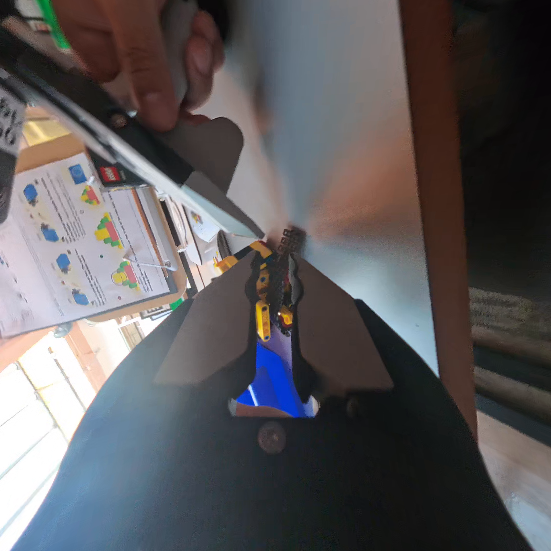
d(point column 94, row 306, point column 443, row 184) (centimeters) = 58.0
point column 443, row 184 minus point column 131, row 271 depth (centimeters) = -36.4
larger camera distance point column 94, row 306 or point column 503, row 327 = point column 503, row 327
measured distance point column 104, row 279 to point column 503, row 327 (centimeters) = 105.9
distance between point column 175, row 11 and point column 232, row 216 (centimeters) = 11.8
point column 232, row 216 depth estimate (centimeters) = 15.0
